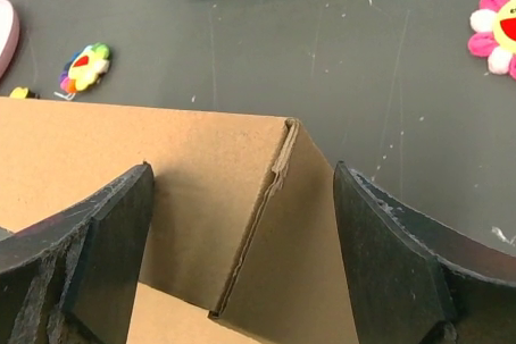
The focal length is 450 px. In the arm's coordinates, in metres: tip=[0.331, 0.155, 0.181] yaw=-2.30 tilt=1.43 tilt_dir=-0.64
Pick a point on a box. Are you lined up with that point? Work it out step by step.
Box: pixel (241, 301)
Where the gripper would land if lowered vertically: (244, 175)
Error right in the picture ≈ 0.003 m
Error up in the picture ≈ -0.041 m
Picture right, in the arm's axes = (cos(yaw), sin(yaw)) = (cos(-2.30), sin(-2.30)) = (-0.666, -0.746)
Picture up, in the arm's axes = (-sin(yaw), cos(yaw)) = (0.746, -0.666)
Move = error right · picture right + error up · picture up = 0.003 · (-0.666, -0.746) + (-0.041) · (0.746, -0.666) = (-0.033, 0.025) m
Target = tip + move = (0.331, 0.155) + (-0.033, 0.025) = (0.298, 0.180) m
Length of the move = √((-0.033)² + 0.025²) = 0.041 m
Lined up (within 0.02 m)? 0.041 ≥ 0.02, so no
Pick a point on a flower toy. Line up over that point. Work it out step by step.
Flower toy: pixel (82, 72)
Where the gripper would land if lowered vertically: (244, 175)
Error right in the picture ≈ -0.296 m
Error up in the picture ≈ 0.237 m
Picture right, in the arm's axes = (cos(yaw), sin(yaw)) = (cos(-2.30), sin(-2.30)) = (-0.666, -0.746)
Picture up, in the arm's axes = (-sin(yaw), cos(yaw)) = (0.746, -0.666)
Move = error right · picture right + error up · picture up = -0.296 · (-0.666, -0.746) + 0.237 · (0.746, -0.666) = (0.374, 0.063) m
Target = tip + move = (0.331, 0.155) + (0.374, 0.063) = (0.705, 0.218) m
Length of the move = √(0.374² + 0.063²) = 0.379 m
Lined up before moving (within 0.02 m)? 0.379 ≥ 0.02, so no
